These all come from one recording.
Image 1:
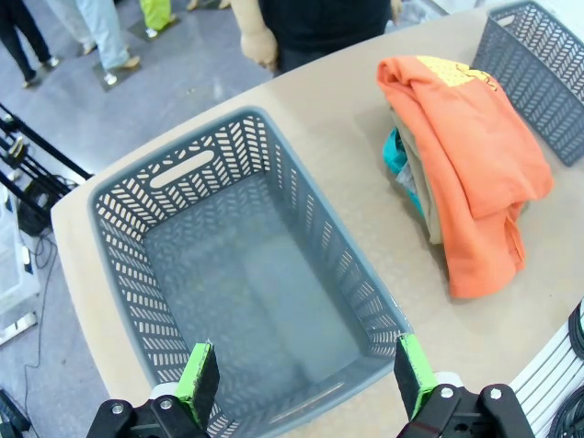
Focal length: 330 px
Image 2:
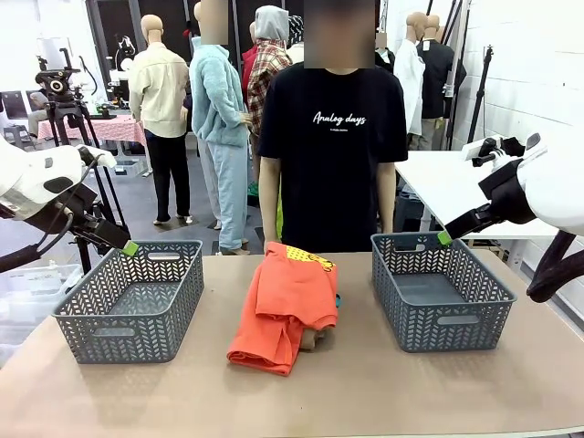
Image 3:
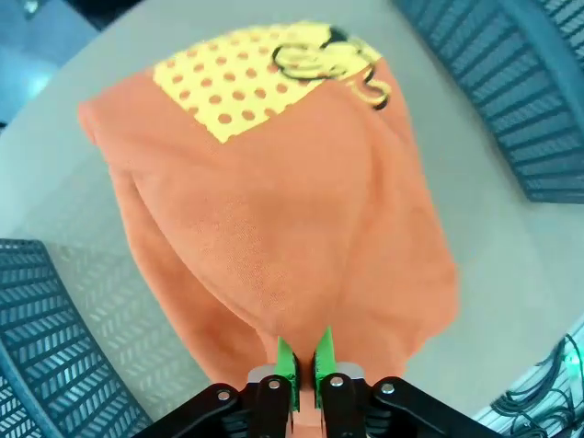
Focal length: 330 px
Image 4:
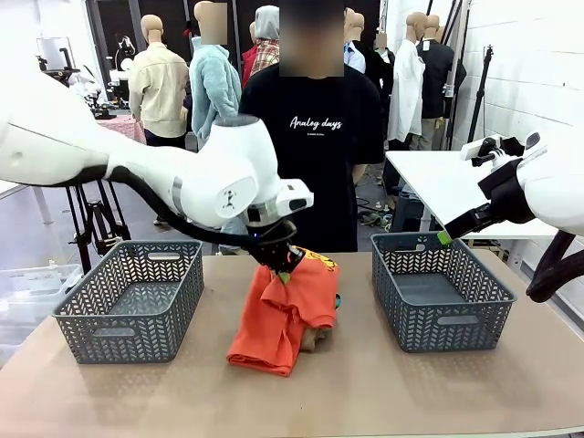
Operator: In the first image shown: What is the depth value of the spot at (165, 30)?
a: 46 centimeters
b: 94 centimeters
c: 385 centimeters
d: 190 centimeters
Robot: d
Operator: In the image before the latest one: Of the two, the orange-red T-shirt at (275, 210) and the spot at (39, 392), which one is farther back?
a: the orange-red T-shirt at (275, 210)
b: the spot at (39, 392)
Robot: b
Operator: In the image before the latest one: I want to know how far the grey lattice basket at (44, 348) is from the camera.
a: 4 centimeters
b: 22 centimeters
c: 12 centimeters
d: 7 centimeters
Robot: b
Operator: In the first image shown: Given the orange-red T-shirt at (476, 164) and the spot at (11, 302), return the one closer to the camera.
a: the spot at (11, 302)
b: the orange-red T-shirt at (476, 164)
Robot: b
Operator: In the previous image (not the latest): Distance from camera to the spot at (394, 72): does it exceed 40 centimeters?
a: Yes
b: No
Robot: b
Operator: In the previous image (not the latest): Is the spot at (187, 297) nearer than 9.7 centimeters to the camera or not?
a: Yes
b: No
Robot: b
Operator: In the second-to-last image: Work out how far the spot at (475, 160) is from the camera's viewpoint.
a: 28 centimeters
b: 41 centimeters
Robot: a
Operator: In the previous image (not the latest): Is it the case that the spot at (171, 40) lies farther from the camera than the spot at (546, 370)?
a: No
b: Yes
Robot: a
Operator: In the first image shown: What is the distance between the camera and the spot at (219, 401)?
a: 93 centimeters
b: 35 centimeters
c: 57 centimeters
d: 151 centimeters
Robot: b
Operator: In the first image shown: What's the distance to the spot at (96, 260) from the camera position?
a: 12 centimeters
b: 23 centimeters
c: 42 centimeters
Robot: c
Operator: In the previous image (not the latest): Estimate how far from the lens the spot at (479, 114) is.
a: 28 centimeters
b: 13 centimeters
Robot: a
